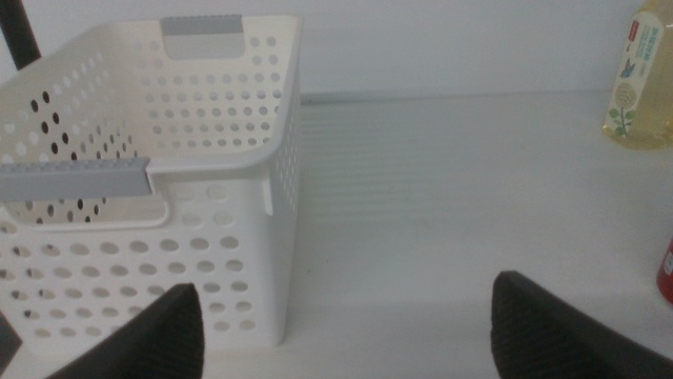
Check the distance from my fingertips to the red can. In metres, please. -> 0.291
